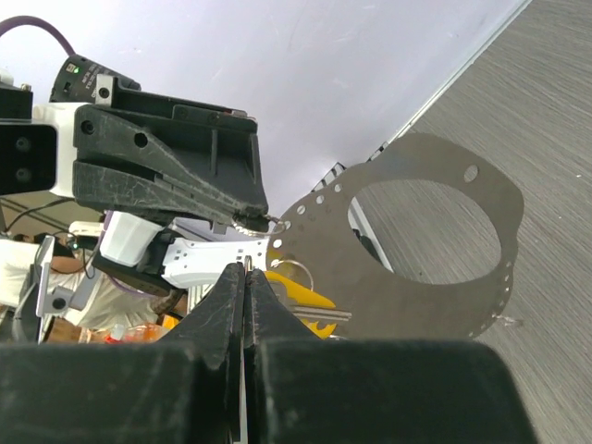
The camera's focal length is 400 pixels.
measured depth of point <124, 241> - 47.7 centimeters
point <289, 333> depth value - 8.4 centimeters
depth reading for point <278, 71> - 66.4 centimeters
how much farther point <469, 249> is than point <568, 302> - 10.2 centimeters
